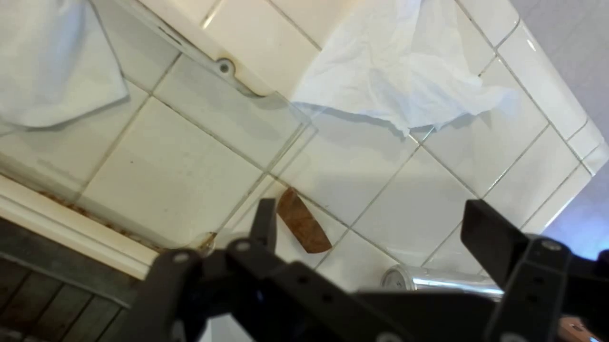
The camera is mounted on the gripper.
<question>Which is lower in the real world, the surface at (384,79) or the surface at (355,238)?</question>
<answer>It's the surface at (355,238).</answer>
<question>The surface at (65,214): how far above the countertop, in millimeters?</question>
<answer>It's 27mm up.</answer>
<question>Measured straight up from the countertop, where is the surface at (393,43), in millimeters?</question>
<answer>Its height is 26mm.</answer>
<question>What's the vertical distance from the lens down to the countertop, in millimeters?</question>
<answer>It's 295mm up.</answer>
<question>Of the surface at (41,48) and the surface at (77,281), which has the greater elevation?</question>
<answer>The surface at (77,281) is higher.</answer>
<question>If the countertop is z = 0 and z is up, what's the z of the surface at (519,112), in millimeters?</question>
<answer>Its height is 0mm.</answer>
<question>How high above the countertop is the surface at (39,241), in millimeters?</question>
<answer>It's 24mm up.</answer>
